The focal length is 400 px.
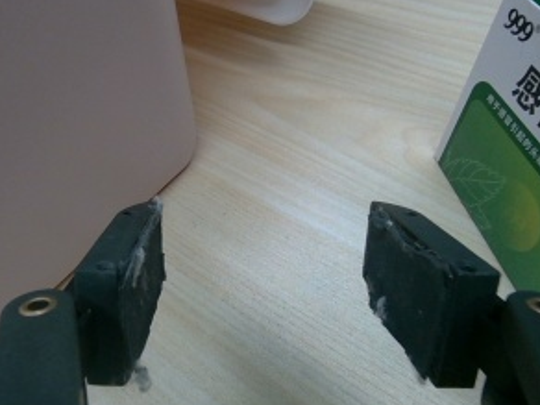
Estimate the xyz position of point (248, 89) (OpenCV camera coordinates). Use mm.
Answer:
(-12, -60, 215)

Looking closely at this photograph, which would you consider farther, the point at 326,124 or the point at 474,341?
the point at 326,124

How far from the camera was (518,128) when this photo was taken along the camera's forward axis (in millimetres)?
132

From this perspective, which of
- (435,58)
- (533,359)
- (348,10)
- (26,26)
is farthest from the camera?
(348,10)

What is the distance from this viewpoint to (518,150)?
0.437 ft

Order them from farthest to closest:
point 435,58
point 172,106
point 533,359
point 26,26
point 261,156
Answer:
point 435,58
point 261,156
point 172,106
point 26,26
point 533,359

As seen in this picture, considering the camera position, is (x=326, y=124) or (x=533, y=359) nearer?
(x=533, y=359)

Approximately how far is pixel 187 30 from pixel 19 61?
0.562 ft

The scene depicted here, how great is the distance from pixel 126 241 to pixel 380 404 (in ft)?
0.318

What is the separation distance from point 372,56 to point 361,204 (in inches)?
3.97

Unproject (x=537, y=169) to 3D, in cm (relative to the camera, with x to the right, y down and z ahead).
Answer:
(7.8, -1.0, 12.7)

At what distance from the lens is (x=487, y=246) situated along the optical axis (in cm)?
15.8

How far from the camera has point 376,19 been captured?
0.816 feet

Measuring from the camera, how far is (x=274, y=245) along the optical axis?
0.160 m

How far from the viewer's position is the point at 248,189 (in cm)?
17.6

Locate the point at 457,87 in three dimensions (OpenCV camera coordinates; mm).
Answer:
(93, -57, 210)

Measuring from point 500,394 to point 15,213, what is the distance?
12.7 centimetres

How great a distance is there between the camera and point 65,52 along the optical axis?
10.6cm

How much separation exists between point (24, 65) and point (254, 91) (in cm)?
13.1

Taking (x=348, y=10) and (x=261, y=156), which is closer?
(x=261, y=156)

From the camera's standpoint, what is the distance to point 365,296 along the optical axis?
0.148 metres

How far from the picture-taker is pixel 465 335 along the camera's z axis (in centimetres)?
7.4

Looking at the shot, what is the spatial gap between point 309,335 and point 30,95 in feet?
0.375
